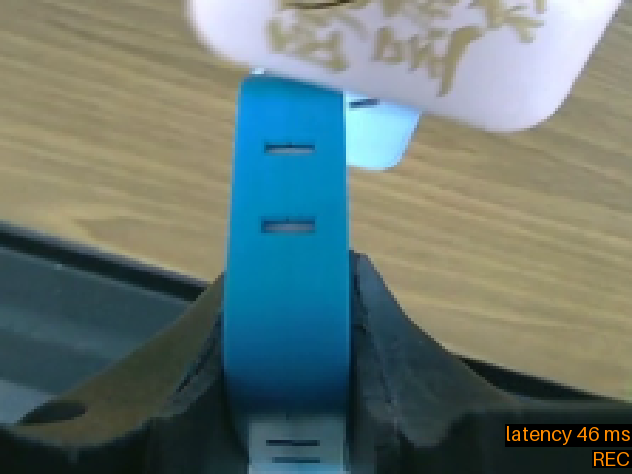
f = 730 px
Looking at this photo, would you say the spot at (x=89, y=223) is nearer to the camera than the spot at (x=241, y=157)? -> No
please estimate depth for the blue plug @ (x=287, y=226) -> 4.0 inches
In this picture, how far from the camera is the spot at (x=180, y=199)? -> 10.7 inches
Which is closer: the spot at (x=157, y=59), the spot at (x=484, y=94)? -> The spot at (x=484, y=94)
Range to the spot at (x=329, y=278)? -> 3.9 inches
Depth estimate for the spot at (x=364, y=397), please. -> 3.3 inches
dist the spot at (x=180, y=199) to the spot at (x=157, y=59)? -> 2.5 inches
